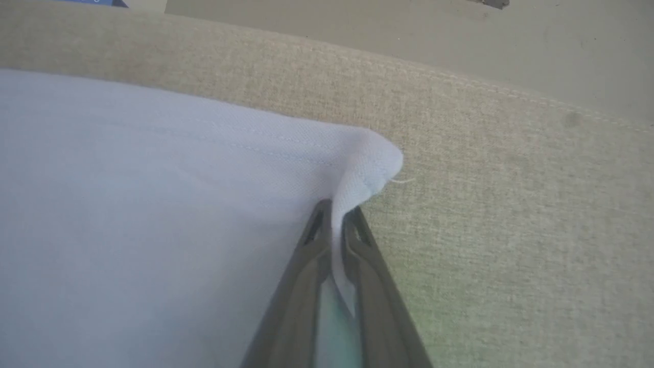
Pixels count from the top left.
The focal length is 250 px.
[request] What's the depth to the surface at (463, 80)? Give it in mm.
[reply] 127 mm.
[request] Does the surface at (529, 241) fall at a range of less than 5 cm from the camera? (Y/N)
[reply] N.
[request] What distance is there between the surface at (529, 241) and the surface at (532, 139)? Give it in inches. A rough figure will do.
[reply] 2 in.
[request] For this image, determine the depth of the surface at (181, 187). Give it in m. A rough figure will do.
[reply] 0.10 m.
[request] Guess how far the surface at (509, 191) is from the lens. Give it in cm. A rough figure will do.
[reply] 12 cm.
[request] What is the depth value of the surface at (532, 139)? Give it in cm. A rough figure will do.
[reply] 12 cm.
